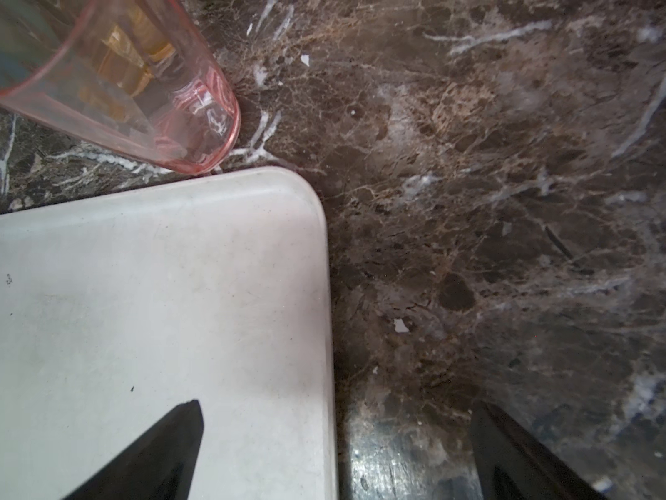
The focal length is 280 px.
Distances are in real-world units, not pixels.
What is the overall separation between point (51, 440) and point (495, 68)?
13.27 inches

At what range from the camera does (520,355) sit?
0.410 ft

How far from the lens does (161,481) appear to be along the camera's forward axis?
0.074m

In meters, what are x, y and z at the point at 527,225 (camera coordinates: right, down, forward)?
(0.092, -0.011, 0.132)

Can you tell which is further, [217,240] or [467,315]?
[217,240]

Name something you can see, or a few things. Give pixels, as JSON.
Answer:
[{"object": "pink glass", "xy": [111, 86]}]

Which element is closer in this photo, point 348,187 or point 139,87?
point 139,87

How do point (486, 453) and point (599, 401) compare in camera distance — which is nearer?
point (486, 453)

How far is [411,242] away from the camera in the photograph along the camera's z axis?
0.144 meters

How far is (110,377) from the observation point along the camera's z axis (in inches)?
6.87

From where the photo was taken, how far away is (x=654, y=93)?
12.7cm

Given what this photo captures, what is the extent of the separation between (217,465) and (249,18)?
0.257 meters

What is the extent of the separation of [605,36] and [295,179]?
162 millimetres

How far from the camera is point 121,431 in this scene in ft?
0.548

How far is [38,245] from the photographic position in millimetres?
208

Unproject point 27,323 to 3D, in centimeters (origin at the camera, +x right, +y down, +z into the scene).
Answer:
(-21.9, 4.9, 19.9)

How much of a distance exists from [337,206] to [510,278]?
0.299ft

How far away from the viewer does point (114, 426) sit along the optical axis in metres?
0.169
